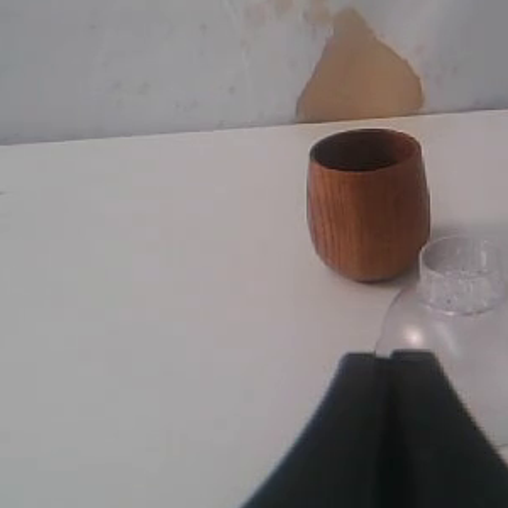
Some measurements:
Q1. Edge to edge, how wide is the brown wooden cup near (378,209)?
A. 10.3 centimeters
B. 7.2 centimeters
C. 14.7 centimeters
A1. B

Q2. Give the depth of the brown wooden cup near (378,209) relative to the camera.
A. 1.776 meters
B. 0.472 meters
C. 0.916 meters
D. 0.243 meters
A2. B

